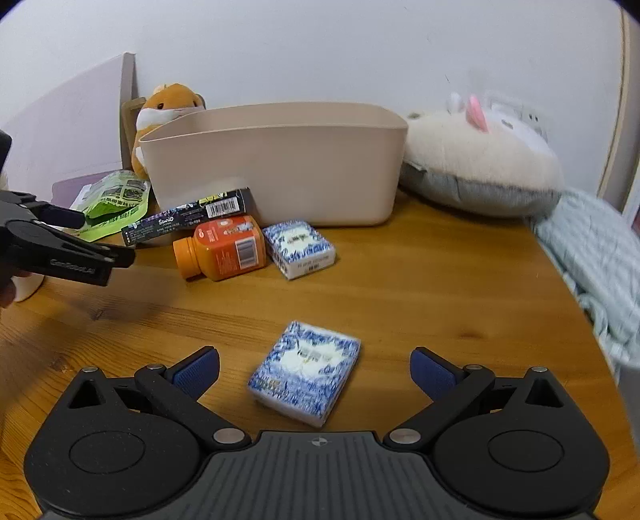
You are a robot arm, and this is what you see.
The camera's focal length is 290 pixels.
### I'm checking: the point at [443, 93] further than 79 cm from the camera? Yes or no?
No.

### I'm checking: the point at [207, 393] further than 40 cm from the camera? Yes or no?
No.

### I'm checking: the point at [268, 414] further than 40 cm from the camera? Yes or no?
No.

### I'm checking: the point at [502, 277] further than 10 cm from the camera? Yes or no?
Yes.

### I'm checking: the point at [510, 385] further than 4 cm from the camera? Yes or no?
Yes.

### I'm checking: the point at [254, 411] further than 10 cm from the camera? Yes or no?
Yes.

